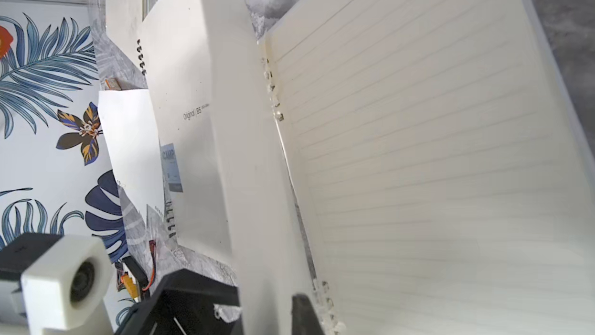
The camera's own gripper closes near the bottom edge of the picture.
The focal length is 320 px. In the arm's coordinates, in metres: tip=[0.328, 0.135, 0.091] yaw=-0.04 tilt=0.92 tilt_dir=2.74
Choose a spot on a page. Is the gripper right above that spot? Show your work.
Page: pixel (463, 230)
Spot straight below the gripper: (424, 230)
Offset right in the picture: about 0.016 m
Offset up in the picture: about 0.006 m
Picture right, in the arm's axes = (cos(yaw), sin(yaw)) = (cos(-0.04), sin(-0.04)) = (0.999, -0.040)
Picture up, in the arm's axes = (-sin(yaw), cos(yaw)) = (0.040, 0.999)
Move = offset right * picture right + offset up * picture up = 0.016 * (0.999, -0.040) + 0.006 * (0.040, 0.999) = (0.016, 0.005) m
Goal = tip + move = (0.328, 0.135) + (0.016, 0.005) = (0.344, 0.140) m
Distance to move = sqrt(0.016^2 + 0.005^2) = 0.017 m
Lined up (within 0.02 m)? 0.017 < 0.02, so yes
